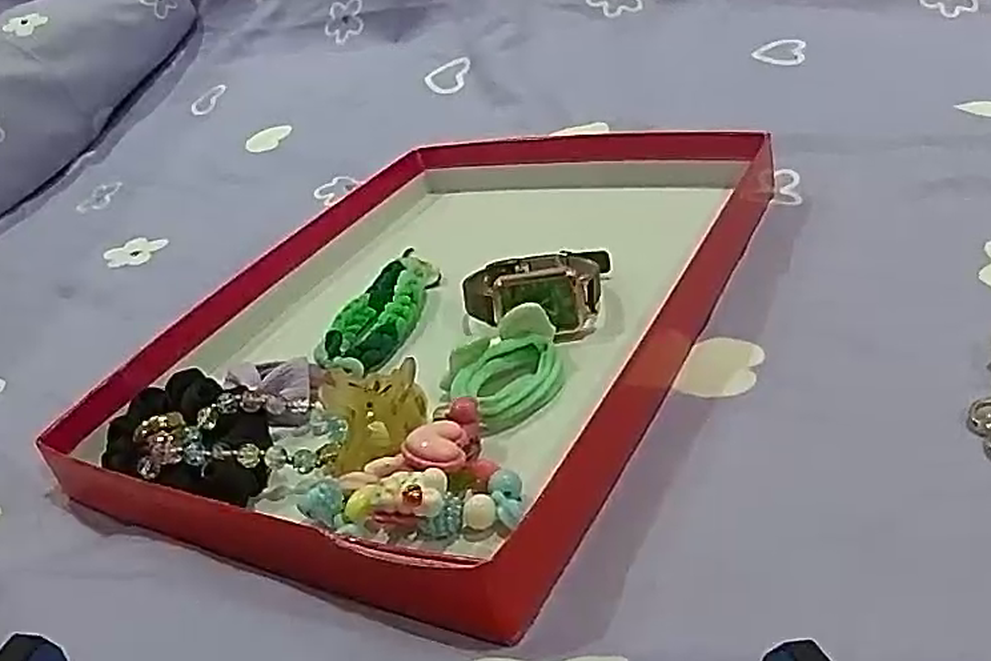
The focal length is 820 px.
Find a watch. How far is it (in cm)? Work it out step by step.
Location: (544, 293)
Edge pixels: (464, 299), (601, 295)
Size in pixels = sqrt((601 - 464)^2 + (299 - 295)^2) = 137 px
Actual size ≈ 5.3 cm
Depth = focal length * actual size / size in pixels = 820 * 5.3 / 137 = 31.7 cm
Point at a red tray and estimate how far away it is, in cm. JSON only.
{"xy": [255, 543], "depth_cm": 22.4}
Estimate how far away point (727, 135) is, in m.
0.36
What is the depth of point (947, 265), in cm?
26.7
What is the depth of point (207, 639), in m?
0.19
